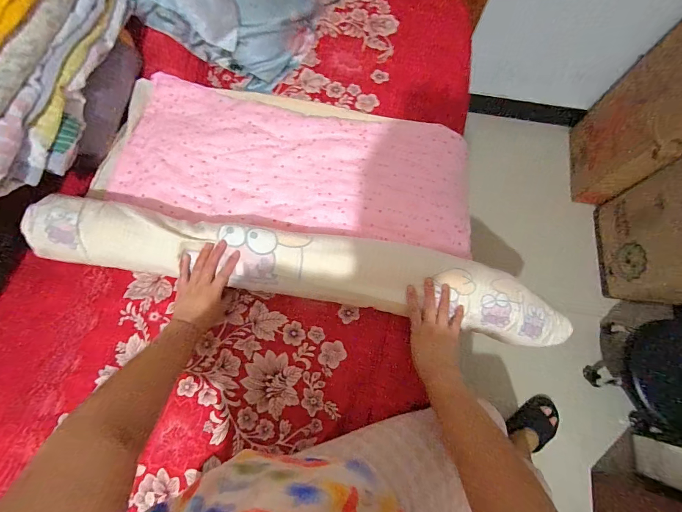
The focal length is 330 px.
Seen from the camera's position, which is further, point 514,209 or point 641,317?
point 514,209

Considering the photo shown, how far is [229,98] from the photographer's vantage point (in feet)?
2.51

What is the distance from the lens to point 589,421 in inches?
40.12

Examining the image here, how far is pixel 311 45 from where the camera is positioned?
0.82 metres

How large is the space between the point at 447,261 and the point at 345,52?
23.11 inches

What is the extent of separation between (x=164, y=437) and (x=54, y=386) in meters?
0.24

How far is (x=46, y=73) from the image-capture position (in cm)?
55.5

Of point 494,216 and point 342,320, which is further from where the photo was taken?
point 494,216

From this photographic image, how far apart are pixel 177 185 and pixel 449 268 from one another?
577 millimetres

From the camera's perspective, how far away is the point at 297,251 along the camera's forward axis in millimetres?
599

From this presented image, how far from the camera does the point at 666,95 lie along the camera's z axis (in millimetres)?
958

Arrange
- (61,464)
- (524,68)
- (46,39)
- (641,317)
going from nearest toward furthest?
(61,464)
(46,39)
(641,317)
(524,68)

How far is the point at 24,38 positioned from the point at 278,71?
0.45m

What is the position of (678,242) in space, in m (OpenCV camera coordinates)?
(0.906, -0.036, 0.894)

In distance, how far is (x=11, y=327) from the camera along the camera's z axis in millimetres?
615

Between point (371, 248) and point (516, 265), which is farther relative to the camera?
point (516, 265)

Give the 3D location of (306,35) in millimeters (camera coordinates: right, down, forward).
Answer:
(-85, -538, 814)

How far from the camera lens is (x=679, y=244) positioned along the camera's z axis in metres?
0.89

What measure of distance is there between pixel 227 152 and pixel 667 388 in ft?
4.21

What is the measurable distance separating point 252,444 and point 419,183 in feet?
1.94

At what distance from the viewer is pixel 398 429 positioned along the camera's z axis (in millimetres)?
516

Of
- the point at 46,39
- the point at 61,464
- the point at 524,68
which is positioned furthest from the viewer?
the point at 524,68

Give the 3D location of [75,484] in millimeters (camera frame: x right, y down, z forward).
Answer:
(-264, 227, 333)
